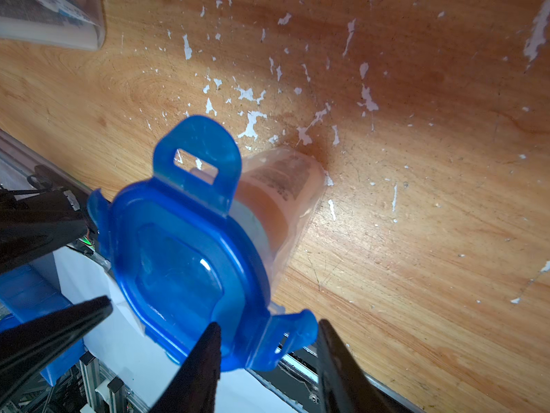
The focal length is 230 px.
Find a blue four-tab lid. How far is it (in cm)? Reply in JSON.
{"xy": [170, 244], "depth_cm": 9.8}
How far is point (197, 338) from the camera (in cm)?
11.3
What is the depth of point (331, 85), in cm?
18.2
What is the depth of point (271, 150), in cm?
21.5
